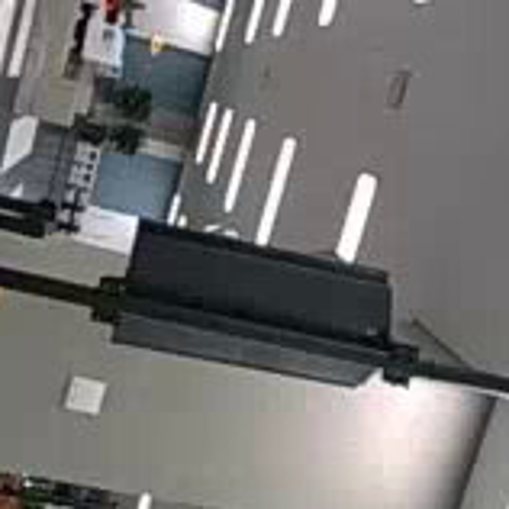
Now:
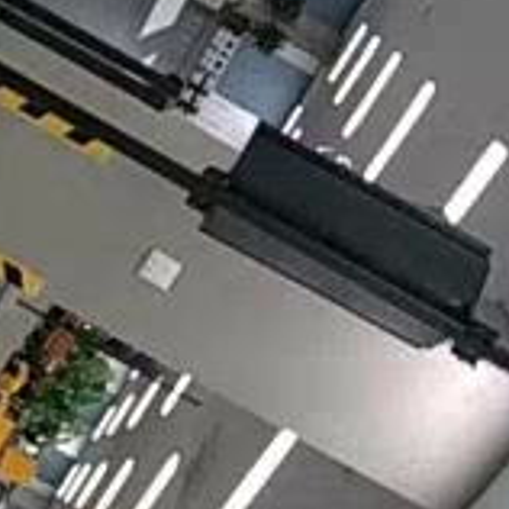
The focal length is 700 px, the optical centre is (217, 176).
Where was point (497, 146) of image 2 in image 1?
[366, 178]
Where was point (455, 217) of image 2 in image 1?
[349, 254]
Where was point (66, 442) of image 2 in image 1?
out of view
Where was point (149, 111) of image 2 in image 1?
[30, 241]
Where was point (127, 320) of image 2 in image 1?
[67, 458]
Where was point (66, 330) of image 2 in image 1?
[5, 494]
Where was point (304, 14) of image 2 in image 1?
[155, 108]
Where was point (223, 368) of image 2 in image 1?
[178, 474]
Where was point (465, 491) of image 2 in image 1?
out of view
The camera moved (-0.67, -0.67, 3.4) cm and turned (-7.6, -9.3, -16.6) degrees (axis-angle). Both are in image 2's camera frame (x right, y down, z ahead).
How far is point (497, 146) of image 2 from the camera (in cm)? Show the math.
Match in image 1: (366, 178)
Lens distortion: small
Corrected for the turn = (366, 178) rotated by (7.6, 9.3, 16.6) degrees = (496, 146)
Disparity in x = 496 − 497 = -1 px, too small to triangulate
Depth by eye ≈ 422.3 cm
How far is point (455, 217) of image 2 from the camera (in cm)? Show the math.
Match in image 1: (349, 254)
Lens distortion: small
Corrected for the turn = (349, 254) rotated by (7.6, 9.3, 16.6) degrees = (452, 216)
Disparity in x = 452 − 455 = -3 px, too small to triangulate
Depth by eye ≈ 427.1 cm
